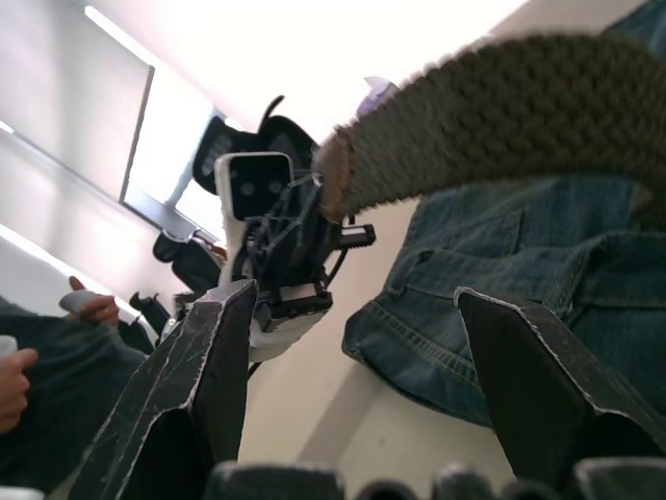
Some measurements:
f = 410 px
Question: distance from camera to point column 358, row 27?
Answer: Maybe 102.2 centimetres.

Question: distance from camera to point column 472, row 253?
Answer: Maybe 33.0 centimetres.

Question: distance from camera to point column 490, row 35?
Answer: Maybe 67.6 centimetres.

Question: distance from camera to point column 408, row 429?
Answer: Maybe 27.5 centimetres.

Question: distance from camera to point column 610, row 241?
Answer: Maybe 20.0 centimetres.

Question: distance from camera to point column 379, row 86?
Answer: Maybe 82.9 centimetres.

